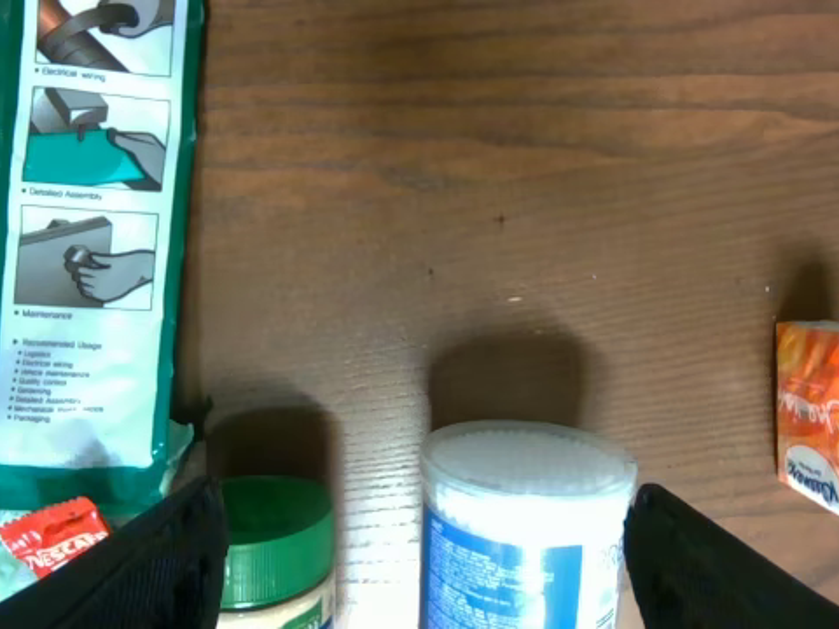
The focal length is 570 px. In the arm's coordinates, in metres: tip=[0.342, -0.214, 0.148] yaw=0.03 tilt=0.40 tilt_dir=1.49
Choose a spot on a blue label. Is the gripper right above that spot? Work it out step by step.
Blue label: pixel (500, 586)
Going straight down, the gripper lands at: (413, 371)
Offset right in the picture: about 0.027 m
Offset up in the picture: about -0.058 m
Picture right, in the arm's axes = (cos(yaw), sin(yaw)) = (cos(0.03), sin(0.03)) = (1.000, 0.030)
Picture up, in the arm's axes = (-sin(yaw), cos(yaw)) = (-0.030, 1.000)
Move = offset right * picture right + offset up * picture up = 0.027 * (1.000, 0.030) + (-0.058) * (-0.030, 1.000) = (0.029, -0.057) m
Target = tip + move = (0.342, -0.214) + (0.029, -0.057) = (0.371, -0.271) m
Distance to move = sqrt(0.029^2 + (-0.057)^2) = 0.064 m
Lined up (within 0.02 m)? 0.064 >= 0.02, so no
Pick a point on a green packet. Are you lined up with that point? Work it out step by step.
Green packet: pixel (34, 89)
Going straight down, the gripper lands at: (413, 371)
Offset right in the picture: about -0.150 m
Offset up in the picture: about 0.113 m
Picture right, in the arm's axes = (cos(yaw), sin(yaw)) = (cos(0.03), sin(0.03)) = (1.000, 0.030)
Picture up, in the arm's axes = (-sin(yaw), cos(yaw)) = (-0.030, 1.000)
Move = offset right * picture right + offset up * picture up = -0.150 * (1.000, 0.030) + 0.113 * (-0.030, 1.000) = (-0.153, 0.108) m
Target = tip + move = (0.342, -0.214) + (-0.153, 0.108) = (0.189, -0.106) m
Distance to move = sqrt((-0.153)^2 + 0.108^2) = 0.187 m
Lined up (within 0.02 m)? 0.187 >= 0.02, so no
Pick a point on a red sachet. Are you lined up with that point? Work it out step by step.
Red sachet: pixel (46, 539)
Going straight down, the gripper lands at: (413, 371)
Offset right in the picture: about -0.135 m
Offset up in the picture: about -0.056 m
Picture right, in the arm's axes = (cos(yaw), sin(yaw)) = (cos(0.03), sin(0.03)) = (1.000, 0.030)
Picture up, in the arm's axes = (-sin(yaw), cos(yaw)) = (-0.030, 1.000)
Move = offset right * picture right + offset up * picture up = -0.135 * (1.000, 0.030) + (-0.056) * (-0.030, 1.000) = (-0.133, -0.060) m
Target = tip + move = (0.342, -0.214) + (-0.133, -0.060) = (0.209, -0.274) m
Distance to move = sqrt((-0.133)^2 + (-0.060)^2) = 0.146 m
Lined up (within 0.02 m)? 0.146 >= 0.02, so no
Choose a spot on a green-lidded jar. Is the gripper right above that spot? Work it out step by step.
Green-lidded jar: pixel (278, 584)
Going straight down, the gripper lands at: (413, 371)
Offset right in the picture: about -0.047 m
Offset up in the picture: about -0.066 m
Picture right, in the arm's axes = (cos(yaw), sin(yaw)) = (cos(0.03), sin(0.03)) = (1.000, 0.030)
Picture up, in the arm's axes = (-sin(yaw), cos(yaw)) = (-0.030, 1.000)
Move = offset right * picture right + offset up * picture up = -0.047 * (1.000, 0.030) + (-0.066) * (-0.030, 1.000) = (-0.045, -0.067) m
Target = tip + move = (0.342, -0.214) + (-0.045, -0.067) = (0.297, -0.281) m
Distance to move = sqrt((-0.045)^2 + (-0.067)^2) = 0.081 m
Lined up (within 0.02 m)? 0.081 >= 0.02, so no
